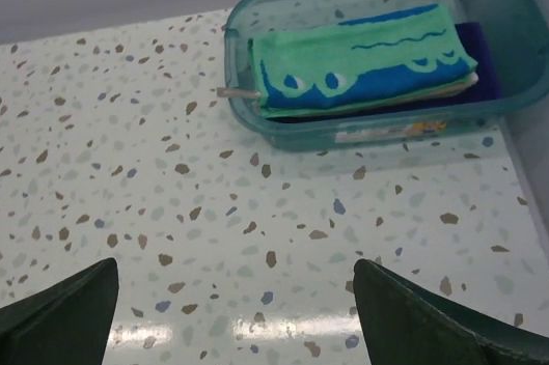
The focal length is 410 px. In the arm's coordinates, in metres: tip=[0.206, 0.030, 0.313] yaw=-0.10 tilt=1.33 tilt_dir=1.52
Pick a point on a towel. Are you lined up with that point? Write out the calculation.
Towel: at (353, 64)
Going straight down, the gripper lands at: (286, 364)
Gap right in the image ≈ 0.101 m
Gap up in the image ≈ 0.344 m
Image right, in the arm's axes = (cos(yaw), sin(yaw)) = (cos(-0.10), sin(-0.10)) = (0.995, -0.100)
Image up, in the arm's axes = (-sin(yaw), cos(yaw)) = (0.100, 0.995)
Move = gap right × image right + gap up × image up = 0.101 × (0.995, -0.100) + 0.344 × (0.100, 0.995) = (0.135, 0.332) m
Goal = tip + move = (0.206, 0.030) + (0.135, 0.332) = (0.341, 0.362) m
Length of the move = √(0.135² + 0.332²) = 0.358 m
Lined up (within 0.02 m)? 0.358 ≥ 0.02, so no
